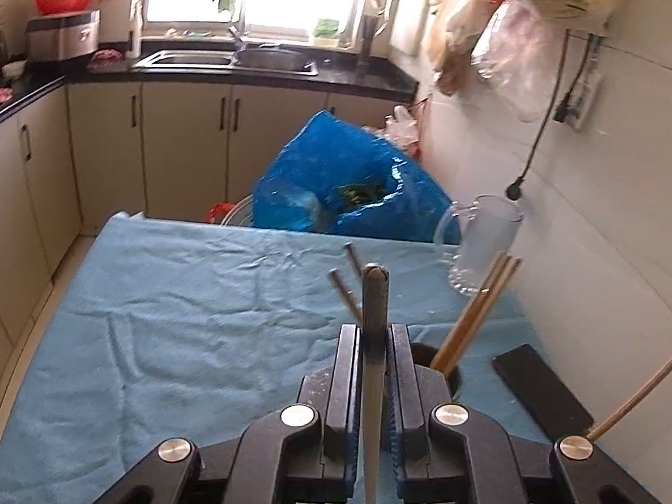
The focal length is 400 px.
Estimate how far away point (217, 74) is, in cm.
132.4
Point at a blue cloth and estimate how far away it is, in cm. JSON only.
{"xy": [191, 330], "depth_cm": 45.4}
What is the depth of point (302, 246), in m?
0.658
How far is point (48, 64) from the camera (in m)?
1.092
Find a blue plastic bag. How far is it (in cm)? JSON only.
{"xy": [311, 189], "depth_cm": 90.9}
